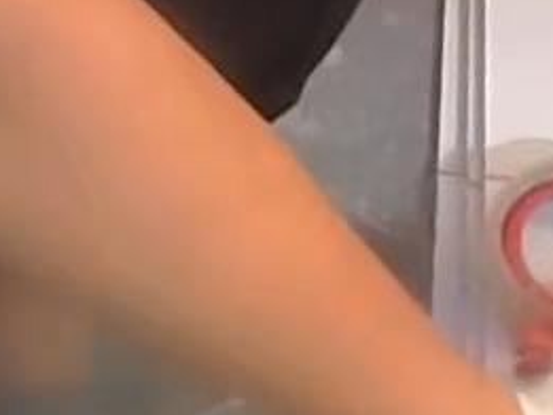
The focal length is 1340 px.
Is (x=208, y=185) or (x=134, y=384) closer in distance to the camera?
(x=208, y=185)

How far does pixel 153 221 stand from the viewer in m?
0.33

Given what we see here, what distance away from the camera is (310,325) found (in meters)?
0.36

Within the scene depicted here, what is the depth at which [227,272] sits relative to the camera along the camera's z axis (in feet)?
1.12

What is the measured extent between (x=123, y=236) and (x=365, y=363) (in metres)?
0.08

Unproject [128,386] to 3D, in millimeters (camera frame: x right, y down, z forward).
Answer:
(-74, 90, 676)

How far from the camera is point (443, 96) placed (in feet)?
2.58

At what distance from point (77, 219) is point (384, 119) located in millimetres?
468

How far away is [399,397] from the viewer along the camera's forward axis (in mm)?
382

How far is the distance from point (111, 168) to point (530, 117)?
44.7 centimetres

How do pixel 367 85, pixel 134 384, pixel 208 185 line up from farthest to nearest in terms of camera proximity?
pixel 367 85, pixel 134 384, pixel 208 185

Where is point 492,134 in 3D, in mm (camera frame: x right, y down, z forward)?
(118, -40, 729)

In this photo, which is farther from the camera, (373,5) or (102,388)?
(373,5)

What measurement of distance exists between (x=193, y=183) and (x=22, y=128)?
4.4 centimetres

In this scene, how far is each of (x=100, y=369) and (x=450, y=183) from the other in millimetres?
221

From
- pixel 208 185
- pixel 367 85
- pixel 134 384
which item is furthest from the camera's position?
pixel 367 85

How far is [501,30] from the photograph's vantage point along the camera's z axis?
745 mm

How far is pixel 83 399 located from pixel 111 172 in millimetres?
381

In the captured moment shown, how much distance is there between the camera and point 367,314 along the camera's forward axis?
0.36 meters

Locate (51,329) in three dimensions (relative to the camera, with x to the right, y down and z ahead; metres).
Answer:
(-0.110, 0.060, 0.665)

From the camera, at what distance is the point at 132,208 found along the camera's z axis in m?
0.32

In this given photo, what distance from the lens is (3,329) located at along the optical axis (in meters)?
0.66
